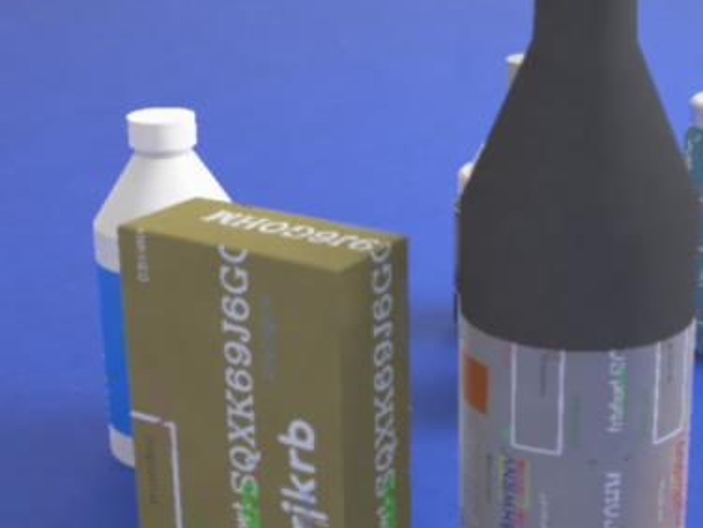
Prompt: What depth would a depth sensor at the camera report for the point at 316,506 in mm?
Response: It's about 450 mm away.

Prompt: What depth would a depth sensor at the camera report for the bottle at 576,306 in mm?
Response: It's about 407 mm away.

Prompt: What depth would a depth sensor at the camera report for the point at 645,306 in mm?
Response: It's about 410 mm away.

